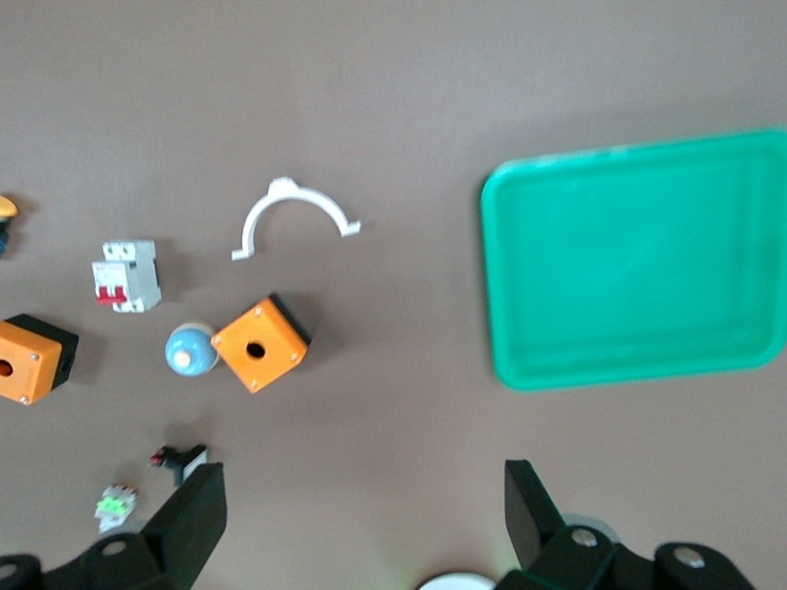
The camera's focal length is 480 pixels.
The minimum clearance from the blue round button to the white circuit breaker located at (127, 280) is 4 cm.
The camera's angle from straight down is 16°.
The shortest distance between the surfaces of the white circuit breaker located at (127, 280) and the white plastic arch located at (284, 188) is 10 cm.
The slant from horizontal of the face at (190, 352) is 6°.
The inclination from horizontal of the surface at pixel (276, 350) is 2°.
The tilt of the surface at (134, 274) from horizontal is 89°.
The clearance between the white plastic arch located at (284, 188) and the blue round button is 9 cm.
